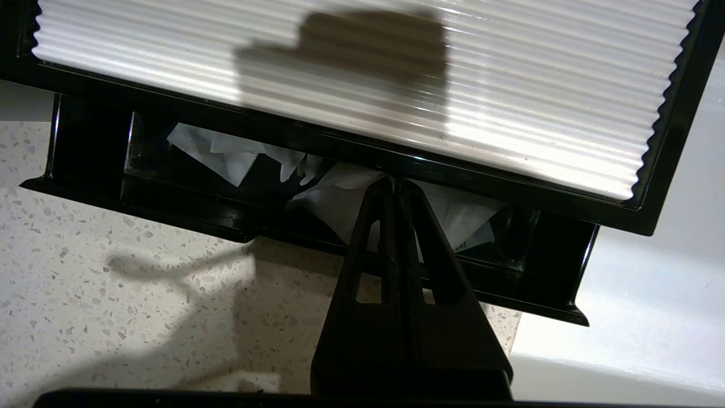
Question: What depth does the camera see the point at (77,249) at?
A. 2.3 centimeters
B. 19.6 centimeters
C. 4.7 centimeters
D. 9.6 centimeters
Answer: B

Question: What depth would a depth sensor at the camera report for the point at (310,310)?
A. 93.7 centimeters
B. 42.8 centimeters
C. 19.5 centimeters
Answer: C

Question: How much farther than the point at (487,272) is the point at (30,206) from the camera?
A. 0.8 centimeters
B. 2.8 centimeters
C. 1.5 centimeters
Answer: B

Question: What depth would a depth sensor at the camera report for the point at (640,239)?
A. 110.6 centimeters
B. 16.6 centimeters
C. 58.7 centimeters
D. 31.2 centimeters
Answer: D

